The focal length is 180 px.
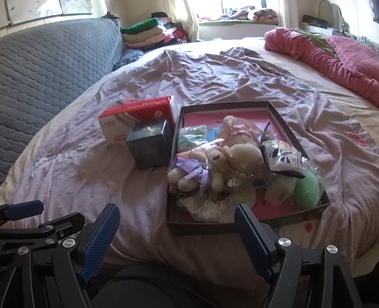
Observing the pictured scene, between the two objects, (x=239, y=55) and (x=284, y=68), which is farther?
(x=239, y=55)

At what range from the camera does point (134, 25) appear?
1627 millimetres

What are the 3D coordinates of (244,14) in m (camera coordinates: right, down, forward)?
(1.018, -2.443, 2.348)

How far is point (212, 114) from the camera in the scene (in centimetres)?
43.0

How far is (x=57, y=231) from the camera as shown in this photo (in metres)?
0.104

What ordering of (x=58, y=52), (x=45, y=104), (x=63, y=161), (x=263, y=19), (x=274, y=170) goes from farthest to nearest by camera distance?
(x=263, y=19), (x=58, y=52), (x=45, y=104), (x=63, y=161), (x=274, y=170)

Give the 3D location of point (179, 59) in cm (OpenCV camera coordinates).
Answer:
(-4.5, -47.9, 81.3)

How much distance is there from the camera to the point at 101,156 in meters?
0.385

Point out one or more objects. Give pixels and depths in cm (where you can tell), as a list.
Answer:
- dark cube box (150, 142): 31.2 cm
- rolled pink blanket (356, 75)
- red-and-white carton (135, 117): 36.7 cm
- shallow dark tray (247, 226): 9.2 cm
- purple bow (196, 171): 21.4 cm
- green plush (308, 188): 19.7 cm

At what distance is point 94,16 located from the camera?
4.381 ft

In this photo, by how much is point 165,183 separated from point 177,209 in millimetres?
79

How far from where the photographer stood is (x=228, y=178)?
8.70 inches

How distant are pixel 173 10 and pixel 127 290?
299.3cm

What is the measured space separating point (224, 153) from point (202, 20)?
10.857 ft

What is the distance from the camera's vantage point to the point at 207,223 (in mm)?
203

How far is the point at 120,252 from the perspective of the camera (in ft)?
0.722

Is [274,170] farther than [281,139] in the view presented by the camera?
No

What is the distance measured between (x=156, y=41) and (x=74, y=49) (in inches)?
41.32
